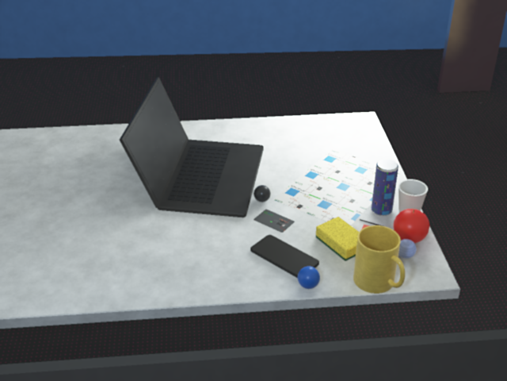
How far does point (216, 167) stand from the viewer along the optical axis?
1.832m

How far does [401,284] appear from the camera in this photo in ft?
4.637

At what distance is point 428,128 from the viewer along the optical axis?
3.494m

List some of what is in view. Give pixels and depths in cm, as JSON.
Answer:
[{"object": "phone", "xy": [283, 255], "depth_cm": 154.6}, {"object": "mug", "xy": [377, 263], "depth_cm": 140.9}]

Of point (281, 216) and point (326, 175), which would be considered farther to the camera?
point (326, 175)

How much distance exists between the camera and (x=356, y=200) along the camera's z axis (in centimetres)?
173.0

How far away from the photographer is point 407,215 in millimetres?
1558

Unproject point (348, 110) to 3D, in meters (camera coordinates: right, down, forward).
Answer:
(0.504, -0.420, 3.653)

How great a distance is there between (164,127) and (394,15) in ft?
8.986

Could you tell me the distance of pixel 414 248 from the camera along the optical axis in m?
1.527

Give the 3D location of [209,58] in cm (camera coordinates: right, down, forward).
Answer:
(-26.7, -80.1, 420.1)

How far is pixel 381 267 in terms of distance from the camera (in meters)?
1.414

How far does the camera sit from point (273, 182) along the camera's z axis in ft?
5.887

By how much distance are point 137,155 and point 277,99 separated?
2193mm

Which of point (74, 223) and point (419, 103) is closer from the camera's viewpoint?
point (74, 223)

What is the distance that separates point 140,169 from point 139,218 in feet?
0.396

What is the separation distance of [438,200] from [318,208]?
1438 mm

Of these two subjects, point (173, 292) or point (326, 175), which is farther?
point (326, 175)
